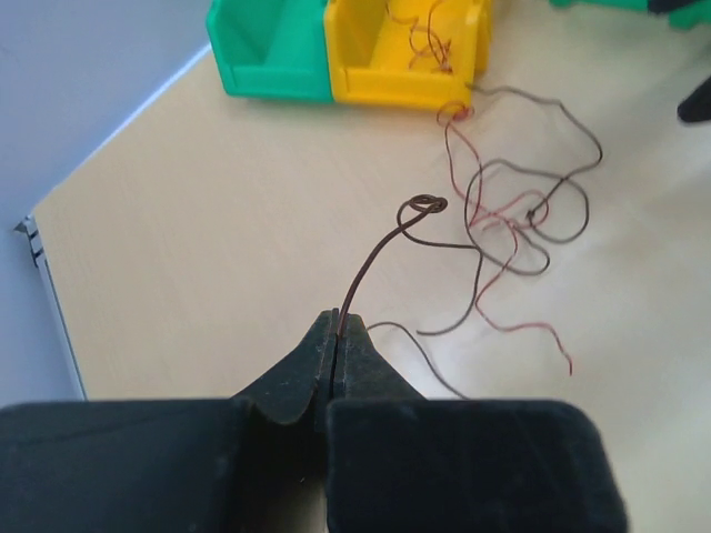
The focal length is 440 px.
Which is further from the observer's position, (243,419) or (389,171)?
(389,171)

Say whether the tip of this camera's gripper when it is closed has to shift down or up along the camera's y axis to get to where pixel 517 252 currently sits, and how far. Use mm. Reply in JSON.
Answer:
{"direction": "up", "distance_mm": 31}

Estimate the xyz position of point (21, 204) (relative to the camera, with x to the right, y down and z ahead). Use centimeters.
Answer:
(-42.4, -8.5, 54.1)

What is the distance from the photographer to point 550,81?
0.348 metres

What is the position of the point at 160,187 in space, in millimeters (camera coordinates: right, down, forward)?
(-215, -93, 469)

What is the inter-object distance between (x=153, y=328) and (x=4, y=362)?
170 millimetres

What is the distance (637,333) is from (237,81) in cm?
39.6

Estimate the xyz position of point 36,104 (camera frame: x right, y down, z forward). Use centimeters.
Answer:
(-34.0, -17.7, 45.3)

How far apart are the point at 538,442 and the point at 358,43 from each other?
15.89 inches

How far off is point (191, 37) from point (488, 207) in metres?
0.381

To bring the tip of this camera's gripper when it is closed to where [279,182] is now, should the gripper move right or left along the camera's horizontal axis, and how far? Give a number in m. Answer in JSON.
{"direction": "left", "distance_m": 0.070}

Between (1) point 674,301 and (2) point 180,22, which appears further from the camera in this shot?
(2) point 180,22

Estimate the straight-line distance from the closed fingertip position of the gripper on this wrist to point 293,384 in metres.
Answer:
0.066

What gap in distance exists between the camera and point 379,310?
35.6 centimetres

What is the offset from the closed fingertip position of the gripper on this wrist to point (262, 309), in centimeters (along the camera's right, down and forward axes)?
(-8.1, 1.7, 24.4)

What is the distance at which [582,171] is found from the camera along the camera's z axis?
32.5cm

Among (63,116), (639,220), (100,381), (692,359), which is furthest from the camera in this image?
(63,116)

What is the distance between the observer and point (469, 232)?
342 mm

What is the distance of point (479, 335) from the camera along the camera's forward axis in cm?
32.6

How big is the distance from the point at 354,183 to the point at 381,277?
0.090 metres

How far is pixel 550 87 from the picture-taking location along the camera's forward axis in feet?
1.137

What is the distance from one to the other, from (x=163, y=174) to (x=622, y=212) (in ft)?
1.437

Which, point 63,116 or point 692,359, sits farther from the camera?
point 63,116

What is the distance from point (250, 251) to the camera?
0.411m

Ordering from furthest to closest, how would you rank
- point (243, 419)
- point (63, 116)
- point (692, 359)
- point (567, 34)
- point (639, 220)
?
point (63, 116) > point (567, 34) > point (639, 220) > point (692, 359) > point (243, 419)

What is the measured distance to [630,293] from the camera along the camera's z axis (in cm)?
29.8

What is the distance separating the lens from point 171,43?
47.3 cm
